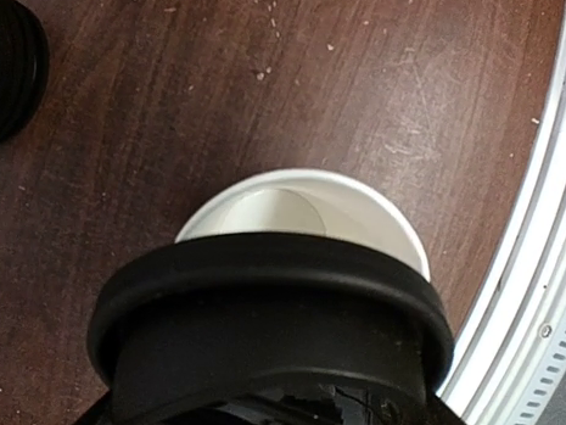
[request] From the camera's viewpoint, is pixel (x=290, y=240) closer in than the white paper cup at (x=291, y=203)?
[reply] Yes
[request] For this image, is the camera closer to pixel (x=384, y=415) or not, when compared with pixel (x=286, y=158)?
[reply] Yes
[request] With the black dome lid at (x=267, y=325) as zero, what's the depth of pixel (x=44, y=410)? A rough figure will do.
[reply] 7 inches
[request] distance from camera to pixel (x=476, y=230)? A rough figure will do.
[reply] 10 inches
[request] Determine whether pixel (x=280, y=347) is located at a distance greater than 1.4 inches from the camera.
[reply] Yes
